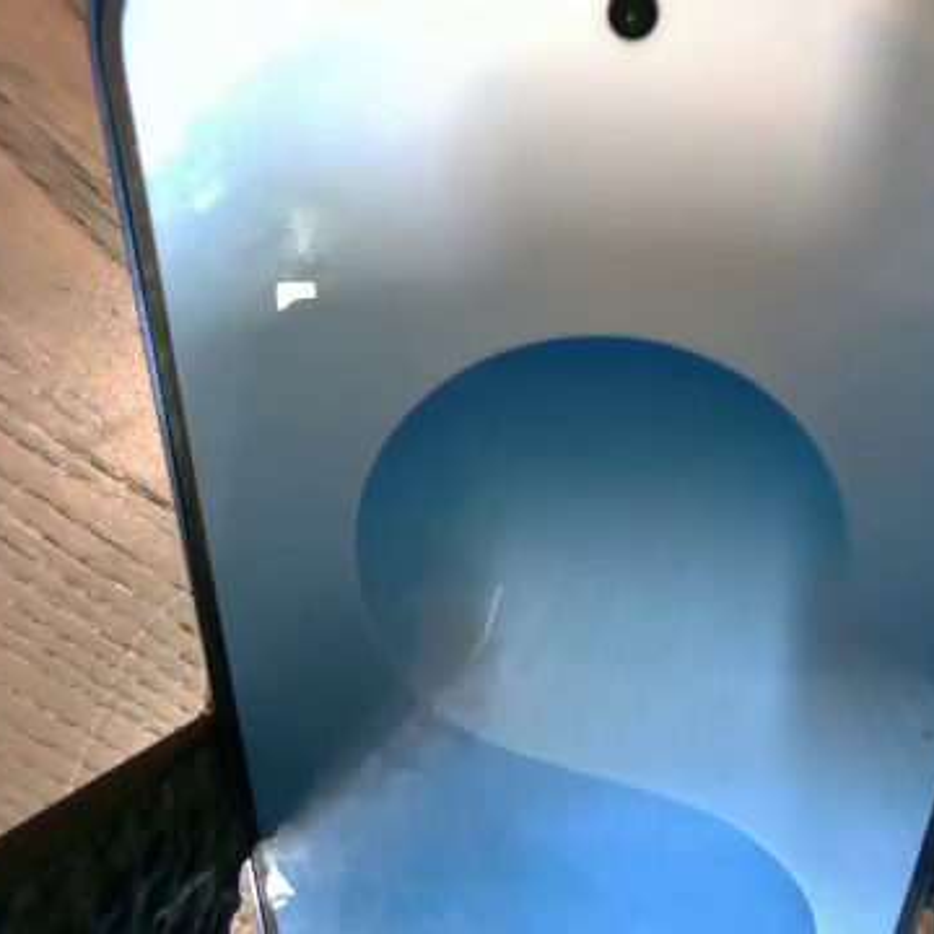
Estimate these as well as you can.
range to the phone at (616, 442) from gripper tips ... 4 cm
